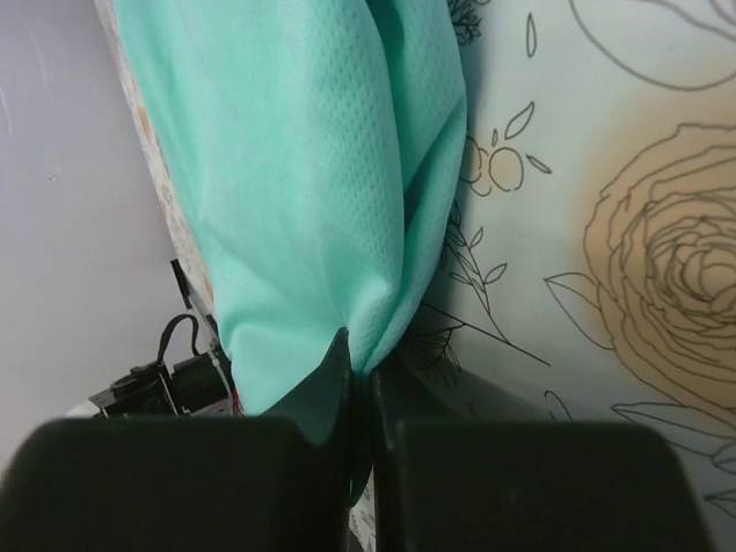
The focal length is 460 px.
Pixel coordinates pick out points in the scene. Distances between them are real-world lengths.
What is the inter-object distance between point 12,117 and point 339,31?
2.359 feet

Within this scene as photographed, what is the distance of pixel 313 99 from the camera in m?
0.090

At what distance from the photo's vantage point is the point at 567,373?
8.5cm

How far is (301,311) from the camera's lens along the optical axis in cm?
16.4

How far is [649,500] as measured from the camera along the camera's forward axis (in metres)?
0.030

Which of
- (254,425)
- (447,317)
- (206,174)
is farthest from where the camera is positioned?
(206,174)

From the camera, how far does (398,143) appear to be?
3.61 inches

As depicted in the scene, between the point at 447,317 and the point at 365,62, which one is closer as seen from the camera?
the point at 365,62

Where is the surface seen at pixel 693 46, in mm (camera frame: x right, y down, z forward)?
(37, -26, 52)

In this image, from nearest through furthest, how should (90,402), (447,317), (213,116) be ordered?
(447,317) < (213,116) < (90,402)

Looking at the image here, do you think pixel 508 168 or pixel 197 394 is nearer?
pixel 508 168

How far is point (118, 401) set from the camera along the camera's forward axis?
460 millimetres

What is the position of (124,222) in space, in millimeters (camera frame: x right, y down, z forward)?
(-380, -84, 707)

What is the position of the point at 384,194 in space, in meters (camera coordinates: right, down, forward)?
(0.003, -0.017, 0.094)

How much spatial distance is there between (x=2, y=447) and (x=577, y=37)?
951mm

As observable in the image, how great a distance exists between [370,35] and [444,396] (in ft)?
0.302

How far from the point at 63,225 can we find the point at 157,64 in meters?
0.572

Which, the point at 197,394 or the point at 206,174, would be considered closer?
the point at 206,174

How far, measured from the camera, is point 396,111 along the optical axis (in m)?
0.089

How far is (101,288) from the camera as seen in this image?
72.0 cm

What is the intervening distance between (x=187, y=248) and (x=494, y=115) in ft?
1.795

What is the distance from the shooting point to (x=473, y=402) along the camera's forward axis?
0.116m

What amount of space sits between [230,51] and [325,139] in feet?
0.252
